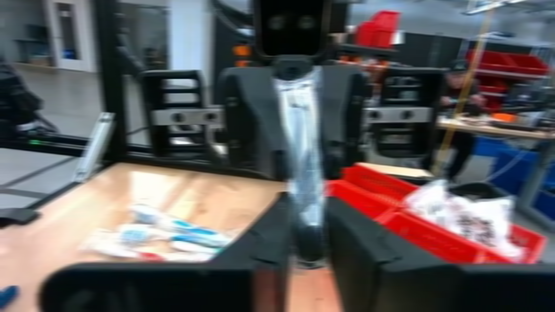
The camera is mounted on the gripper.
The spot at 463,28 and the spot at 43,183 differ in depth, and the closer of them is the spot at 43,183.
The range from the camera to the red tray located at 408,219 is 39 centimeters.
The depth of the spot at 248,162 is 17 centimeters.
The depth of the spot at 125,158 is 61 centimeters.
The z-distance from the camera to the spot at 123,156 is 60 centimeters.
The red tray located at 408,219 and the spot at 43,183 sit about 248 centimeters from each other.
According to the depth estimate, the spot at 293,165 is 10 centimeters from the camera.
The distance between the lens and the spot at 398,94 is 18 centimeters.
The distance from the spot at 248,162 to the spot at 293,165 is 8 centimeters.
